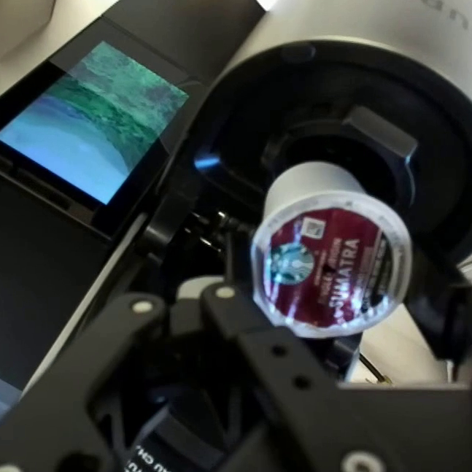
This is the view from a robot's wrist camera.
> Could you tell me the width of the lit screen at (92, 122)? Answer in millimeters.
56
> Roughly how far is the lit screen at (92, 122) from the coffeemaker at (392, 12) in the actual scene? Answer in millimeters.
143
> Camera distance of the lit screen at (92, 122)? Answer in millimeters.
255
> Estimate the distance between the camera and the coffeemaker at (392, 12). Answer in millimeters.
182
